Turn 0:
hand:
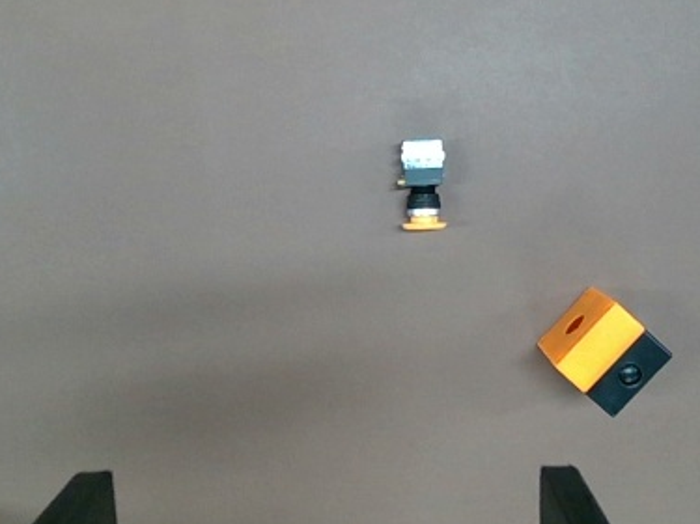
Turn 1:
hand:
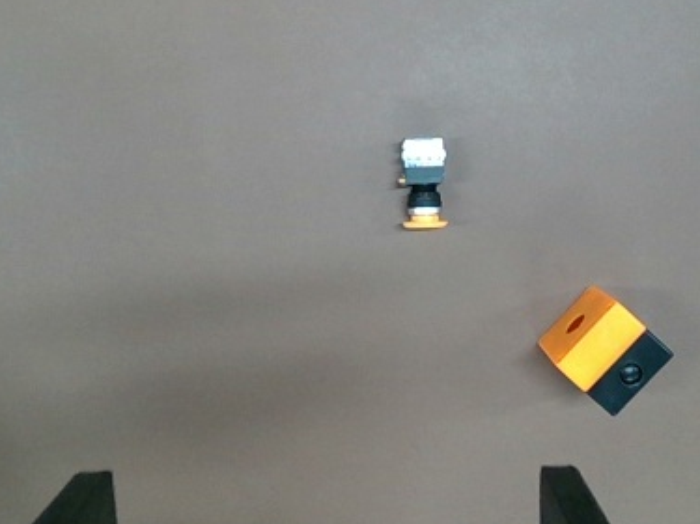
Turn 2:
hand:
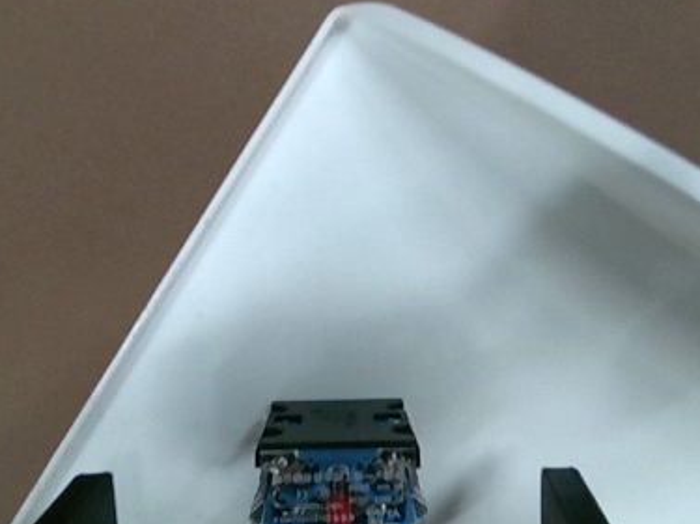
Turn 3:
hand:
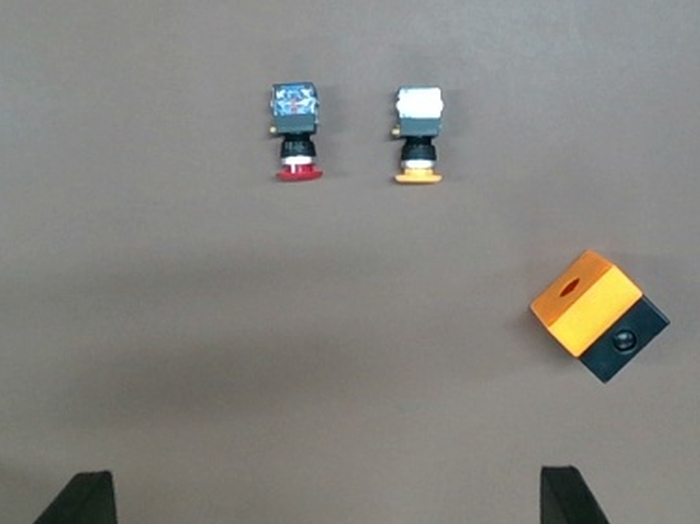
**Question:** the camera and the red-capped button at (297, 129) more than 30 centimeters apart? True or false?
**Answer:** true

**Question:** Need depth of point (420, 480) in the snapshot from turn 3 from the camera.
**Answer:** 66.4 centimeters

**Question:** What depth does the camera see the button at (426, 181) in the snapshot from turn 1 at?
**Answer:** 60.2 centimeters

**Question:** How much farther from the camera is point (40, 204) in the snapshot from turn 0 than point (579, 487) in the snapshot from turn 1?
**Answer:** 50.8 centimeters

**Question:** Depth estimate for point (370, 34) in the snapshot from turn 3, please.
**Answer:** 58.6 centimeters

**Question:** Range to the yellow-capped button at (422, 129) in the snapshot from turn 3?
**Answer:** 57.2 centimeters

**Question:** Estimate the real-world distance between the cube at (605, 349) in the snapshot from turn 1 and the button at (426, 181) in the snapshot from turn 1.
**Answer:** 19.8 centimeters

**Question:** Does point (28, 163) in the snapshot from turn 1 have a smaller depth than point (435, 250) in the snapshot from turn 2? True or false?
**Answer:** false

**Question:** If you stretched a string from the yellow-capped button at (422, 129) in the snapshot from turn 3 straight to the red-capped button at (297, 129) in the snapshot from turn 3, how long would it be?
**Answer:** 10.0 centimeters

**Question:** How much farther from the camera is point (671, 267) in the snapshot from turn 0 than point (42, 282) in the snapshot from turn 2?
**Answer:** 31.2 centimeters

